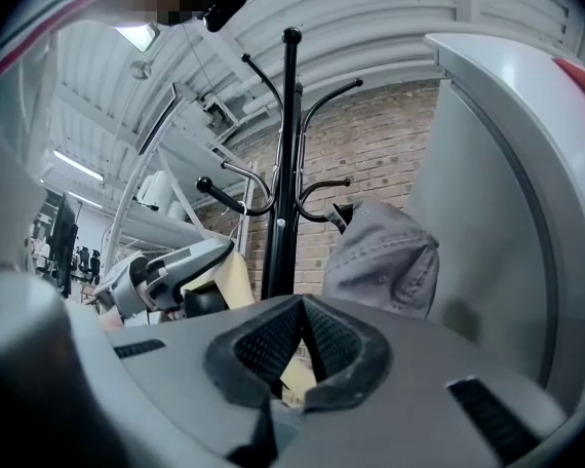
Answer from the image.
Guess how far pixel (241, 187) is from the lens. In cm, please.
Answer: 108.6 cm
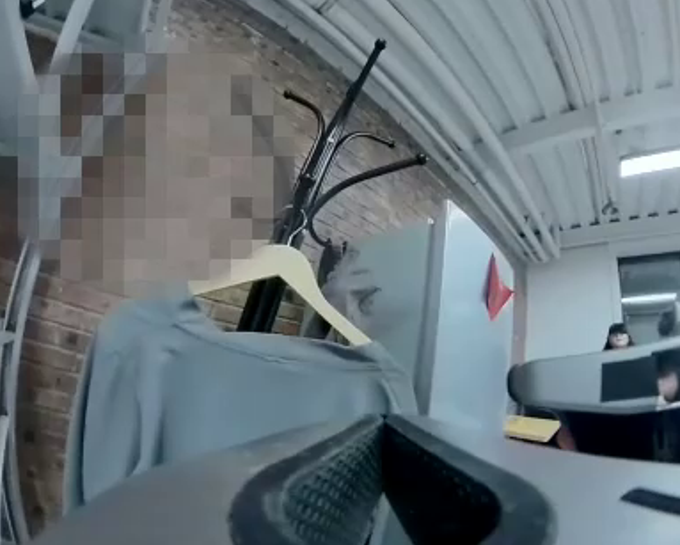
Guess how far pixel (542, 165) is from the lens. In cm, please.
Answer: 181.2 cm
